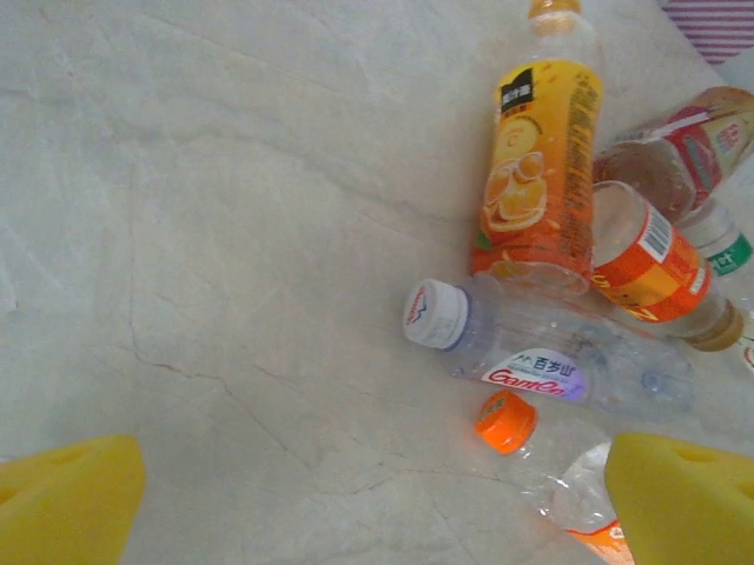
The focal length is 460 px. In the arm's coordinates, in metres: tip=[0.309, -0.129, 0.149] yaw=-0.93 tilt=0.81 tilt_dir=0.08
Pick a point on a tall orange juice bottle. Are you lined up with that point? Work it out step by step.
Tall orange juice bottle: at (535, 224)
Spot straight below the gripper: (231, 417)
Error right in the image ≈ 0.130 m
Error up in the image ≈ 0.091 m
Image right, in the arm's axes = (cos(yaw), sin(yaw)) = (cos(-0.93), sin(-0.93)) = (0.598, -0.802)
Image up, in the arm's axes = (-sin(yaw), cos(yaw)) = (0.802, 0.598)
Move = error right × image right + error up × image up = 0.130 × (0.598, -0.802) + 0.091 × (0.802, 0.598) = (0.151, -0.050) m
Target = tip + move = (0.309, -0.129) + (0.151, -0.050) = (0.460, -0.179) m
Length of the move = √(0.151² + (-0.050)²) = 0.159 m
Lined up (within 0.02 m)? 0.159 ≥ 0.02, so no
